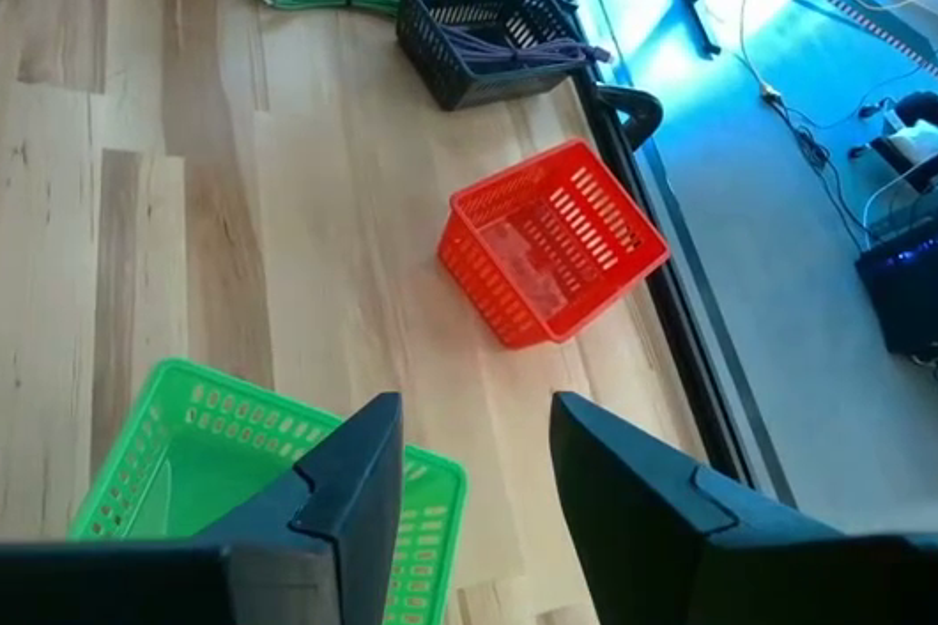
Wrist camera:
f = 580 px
Operator: Before grasping, in my camera's picture, do I need to go up or down to point straight at the green basket at (207, 457)?
A: down
B: up
Robot: A
Operator: Quick one: fingertip distance to the red basket at (553, 245)?
A: 20 cm
B: 37 cm
C: 67 cm
D: 123 cm
Robot: B
Operator: What's the camera depth reading for the green basket at (207, 457)?
A: 28 cm
B: 50 cm
Robot: A
Operator: hmm, the green basket at (207, 457)... left of my hand or right?
A: right
B: left
Robot: B
